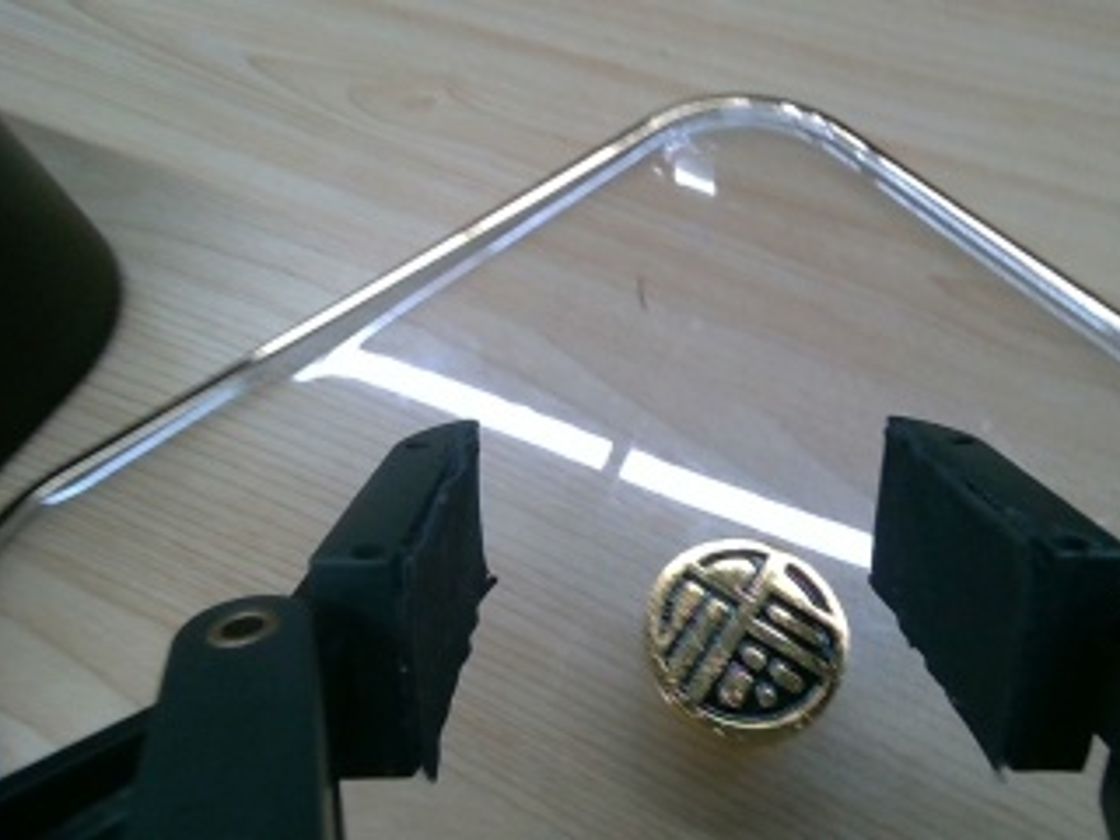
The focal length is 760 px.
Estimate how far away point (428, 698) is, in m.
0.075
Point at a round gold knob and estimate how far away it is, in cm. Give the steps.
Location: (747, 621)
Edges: (649, 637), (845, 637)
Apparent size = 845 - 649 = 196 px
True size ≈ 3.2 cm
Depth = focal length × true size / apparent size = 760 × 3.2 / 196 = 12.4 cm
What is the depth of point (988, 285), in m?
0.195
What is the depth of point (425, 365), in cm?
18.4
